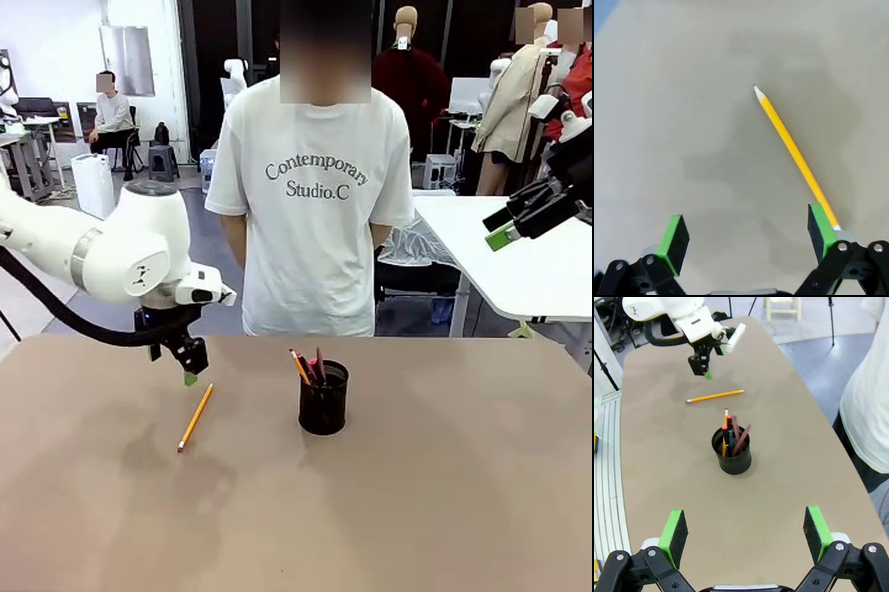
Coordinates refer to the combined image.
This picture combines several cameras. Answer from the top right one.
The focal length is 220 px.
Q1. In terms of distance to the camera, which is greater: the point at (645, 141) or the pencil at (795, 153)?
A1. The point at (645, 141).

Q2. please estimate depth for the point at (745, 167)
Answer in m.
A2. 0.223m.

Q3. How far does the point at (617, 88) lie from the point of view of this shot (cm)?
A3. 22.5cm.

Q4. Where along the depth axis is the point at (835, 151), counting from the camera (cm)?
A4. 20.2cm.

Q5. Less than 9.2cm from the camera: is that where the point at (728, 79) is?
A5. Nope.

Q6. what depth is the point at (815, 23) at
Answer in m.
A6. 0.172m.

